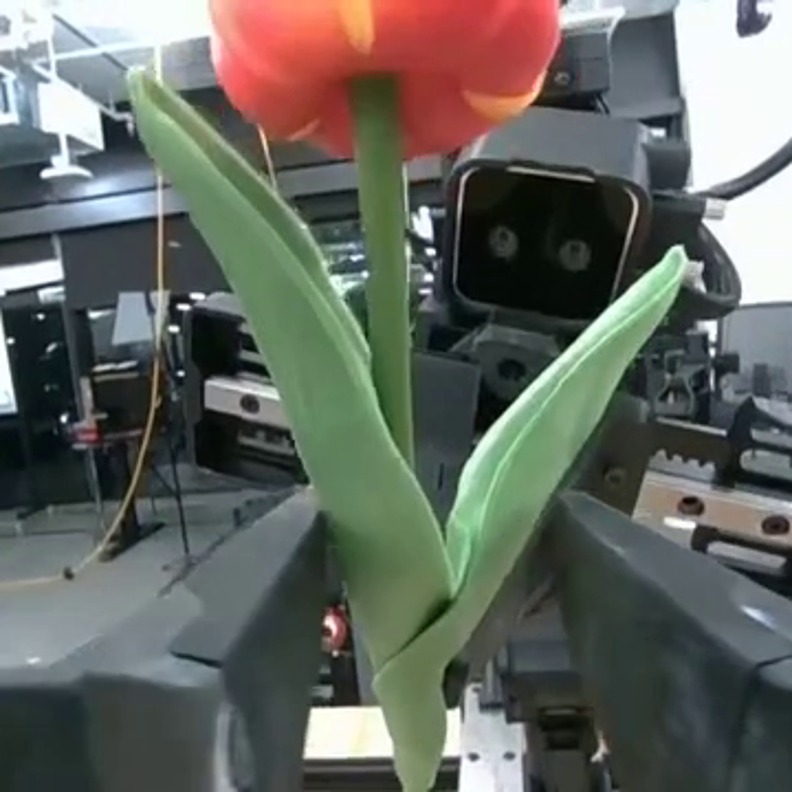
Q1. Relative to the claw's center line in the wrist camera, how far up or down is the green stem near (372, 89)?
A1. About 0.062 m up.

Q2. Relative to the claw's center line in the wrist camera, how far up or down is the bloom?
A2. About 0.065 m up.

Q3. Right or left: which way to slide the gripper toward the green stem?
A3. The green stem? left.

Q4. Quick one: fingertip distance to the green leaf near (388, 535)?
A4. 0.013 m from the fingertips.

